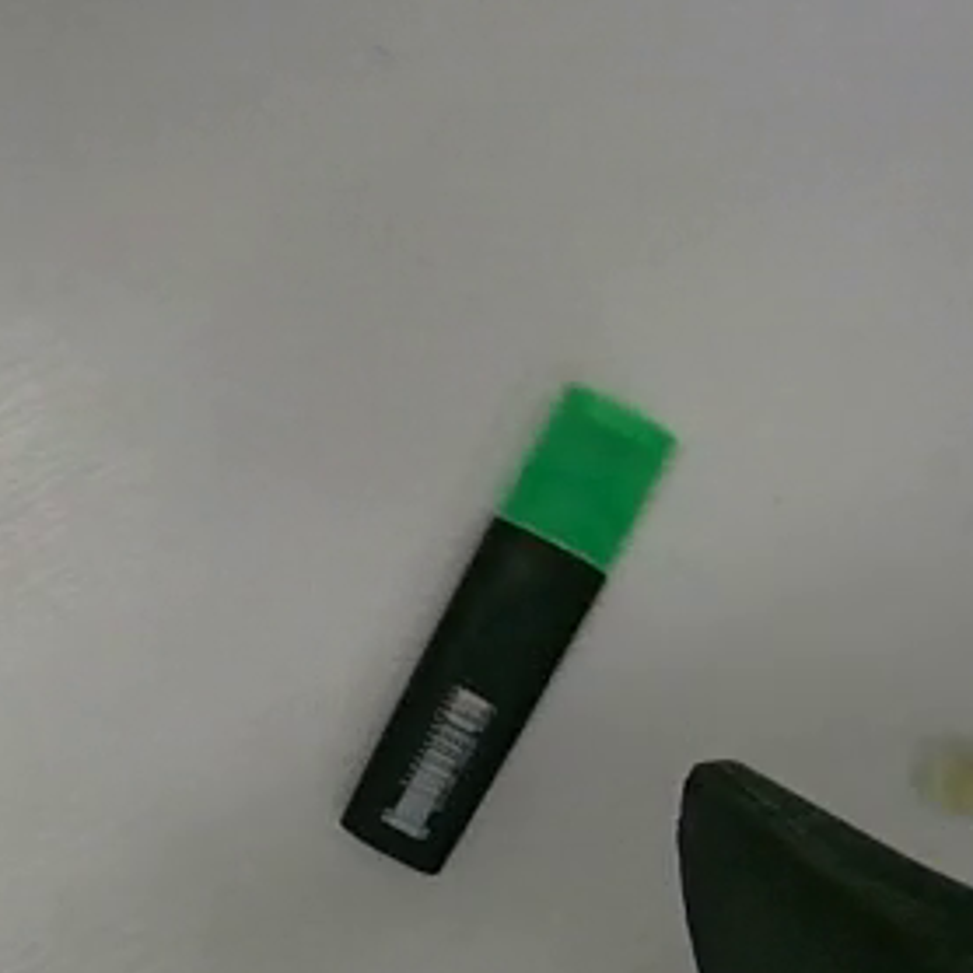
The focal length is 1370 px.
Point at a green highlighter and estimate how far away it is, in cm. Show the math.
Location: (554, 537)
Endpoints: (385, 853), (625, 407)
Size in pixels = √((625 - 385)² + (853 - 407)²) = 506 px
Actual size ≈ 10.7 cm
Distance from the camera = focal length · actual size / size in pixels = 1370 · 10.7 / 506 = 29.0 cm
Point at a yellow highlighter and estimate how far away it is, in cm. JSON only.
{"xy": [967, 778], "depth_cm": 29.3}
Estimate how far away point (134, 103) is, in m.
0.291
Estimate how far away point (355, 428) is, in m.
0.294
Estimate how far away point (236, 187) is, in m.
0.292
